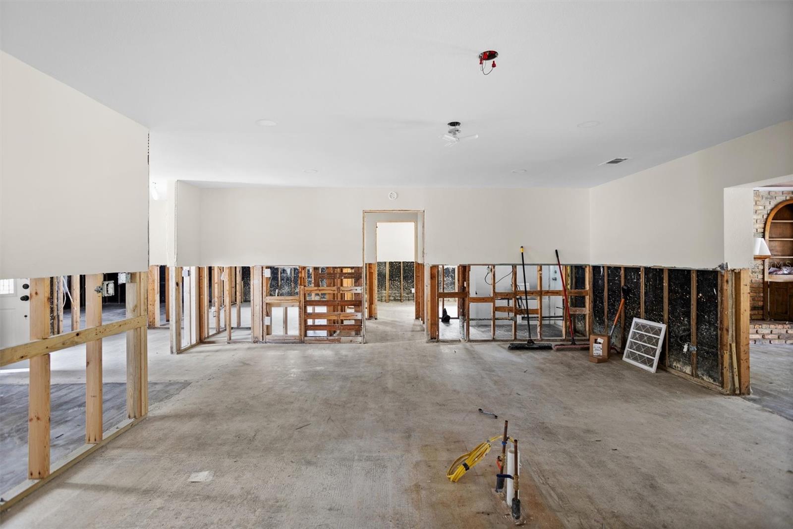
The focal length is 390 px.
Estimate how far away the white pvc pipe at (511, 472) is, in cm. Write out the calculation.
Edge pixels: (511, 442), (511, 505)
Physical span ≈ 37.5 cm
Span in the image = 505 − 442 = 63 px
Depth = focal length × physical span / span in the image = 390 × 37.5 / 63 = 232.1 cm
